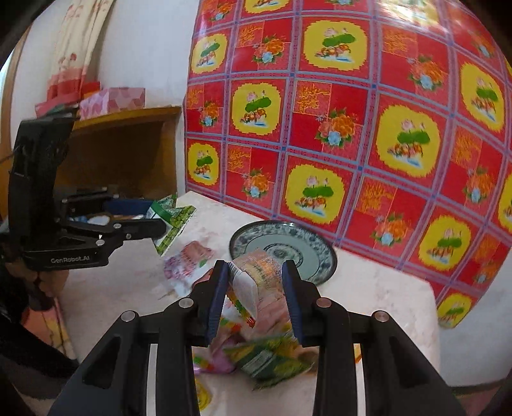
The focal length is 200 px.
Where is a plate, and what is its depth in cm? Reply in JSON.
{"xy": [285, 240], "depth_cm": 35.6}
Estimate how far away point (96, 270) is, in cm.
22.5
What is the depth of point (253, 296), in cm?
10.9
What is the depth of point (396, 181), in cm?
26.9
